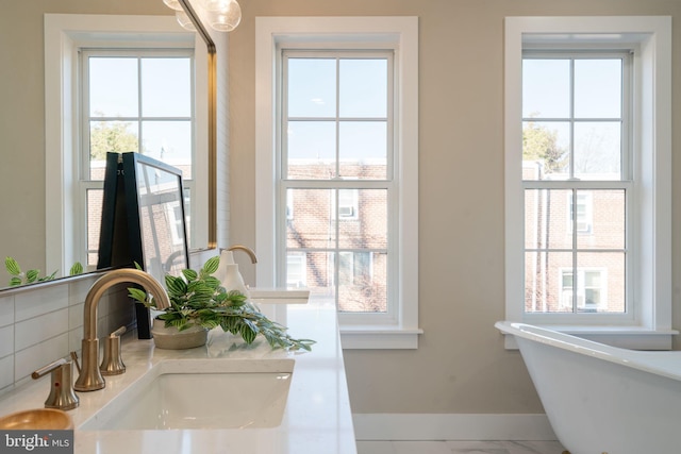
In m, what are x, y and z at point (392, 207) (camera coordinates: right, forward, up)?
(0.30, 2.72, 0.11)

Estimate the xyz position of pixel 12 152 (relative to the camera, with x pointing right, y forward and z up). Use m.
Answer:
(-0.64, 0.92, 0.15)

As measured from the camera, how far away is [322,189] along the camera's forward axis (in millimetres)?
2742

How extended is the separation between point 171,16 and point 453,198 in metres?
1.64

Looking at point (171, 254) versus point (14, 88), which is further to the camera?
point (171, 254)

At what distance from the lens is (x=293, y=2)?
2574 mm

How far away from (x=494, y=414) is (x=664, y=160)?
5.46 feet

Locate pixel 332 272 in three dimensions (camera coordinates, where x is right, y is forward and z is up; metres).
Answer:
(-0.05, 2.74, -0.27)

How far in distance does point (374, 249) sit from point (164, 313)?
62.3 inches

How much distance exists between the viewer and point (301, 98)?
9.00 ft

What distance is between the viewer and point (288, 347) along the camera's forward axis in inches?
46.5

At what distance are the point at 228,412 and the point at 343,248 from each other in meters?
1.73

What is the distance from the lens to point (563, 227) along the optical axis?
2738 mm

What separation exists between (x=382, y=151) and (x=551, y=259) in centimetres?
117

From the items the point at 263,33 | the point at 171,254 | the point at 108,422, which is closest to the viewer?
the point at 108,422

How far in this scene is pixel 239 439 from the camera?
676 millimetres

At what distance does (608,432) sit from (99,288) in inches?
76.9

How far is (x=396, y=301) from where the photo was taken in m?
2.72

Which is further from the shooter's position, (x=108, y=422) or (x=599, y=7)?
(x=599, y=7)

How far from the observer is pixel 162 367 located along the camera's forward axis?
1092 mm

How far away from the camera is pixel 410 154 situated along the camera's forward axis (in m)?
2.58

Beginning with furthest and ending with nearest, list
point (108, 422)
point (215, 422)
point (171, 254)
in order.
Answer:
point (171, 254) > point (215, 422) > point (108, 422)

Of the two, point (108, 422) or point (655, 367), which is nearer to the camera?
point (108, 422)
